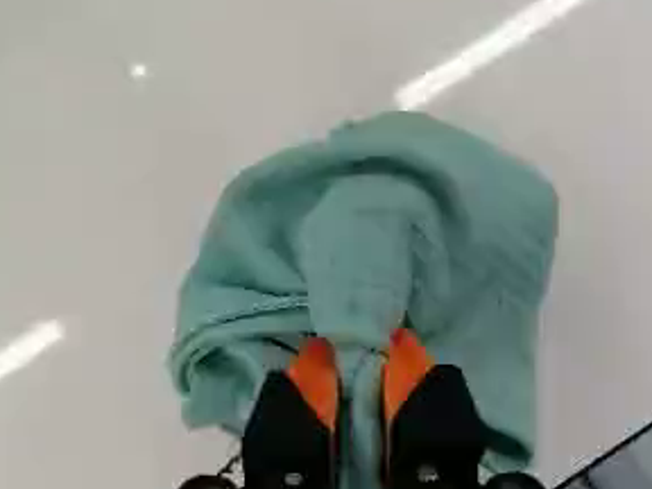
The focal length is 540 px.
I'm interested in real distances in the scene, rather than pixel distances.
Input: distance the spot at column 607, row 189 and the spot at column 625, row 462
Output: roughly 83.7 cm
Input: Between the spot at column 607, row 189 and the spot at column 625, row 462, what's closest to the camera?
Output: the spot at column 607, row 189
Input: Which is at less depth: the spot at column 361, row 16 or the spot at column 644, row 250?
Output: the spot at column 644, row 250
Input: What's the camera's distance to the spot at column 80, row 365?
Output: roughly 32.2 cm
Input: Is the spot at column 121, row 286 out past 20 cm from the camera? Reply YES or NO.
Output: YES
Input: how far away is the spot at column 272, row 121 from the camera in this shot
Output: roughly 33.3 cm
